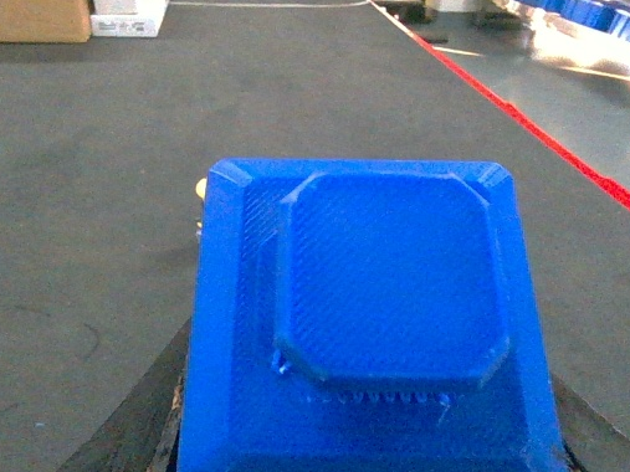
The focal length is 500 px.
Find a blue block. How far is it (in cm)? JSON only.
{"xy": [389, 354], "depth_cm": 6.0}
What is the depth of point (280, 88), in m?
0.93
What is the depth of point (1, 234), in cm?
53.0
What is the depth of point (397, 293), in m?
0.06
